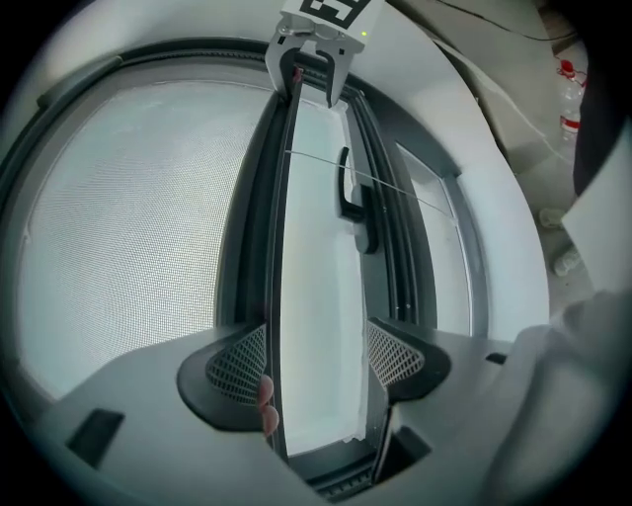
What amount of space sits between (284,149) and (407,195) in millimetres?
194

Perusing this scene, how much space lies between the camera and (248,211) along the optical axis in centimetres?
12.1

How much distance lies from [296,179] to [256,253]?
0.16 metres

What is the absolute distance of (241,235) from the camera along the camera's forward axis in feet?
0.38

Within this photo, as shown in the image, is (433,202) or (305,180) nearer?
(305,180)

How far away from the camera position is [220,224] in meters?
0.16

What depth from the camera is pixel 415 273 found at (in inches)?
6.67

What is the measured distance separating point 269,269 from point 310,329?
0.10 m

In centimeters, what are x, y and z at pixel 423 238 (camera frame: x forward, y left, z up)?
(21.2, -17.2, 2.0)

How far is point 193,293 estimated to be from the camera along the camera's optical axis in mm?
132

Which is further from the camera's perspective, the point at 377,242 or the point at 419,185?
the point at 419,185

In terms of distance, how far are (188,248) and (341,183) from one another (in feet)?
0.72

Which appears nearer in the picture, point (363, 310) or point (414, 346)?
point (414, 346)

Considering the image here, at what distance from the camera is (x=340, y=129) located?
32.4 centimetres

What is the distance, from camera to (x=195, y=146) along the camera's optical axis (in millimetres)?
168

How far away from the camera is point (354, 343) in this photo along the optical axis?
0.19 m

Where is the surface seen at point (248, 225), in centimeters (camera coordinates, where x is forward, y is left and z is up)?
(12.0, 5.9, 2.1)
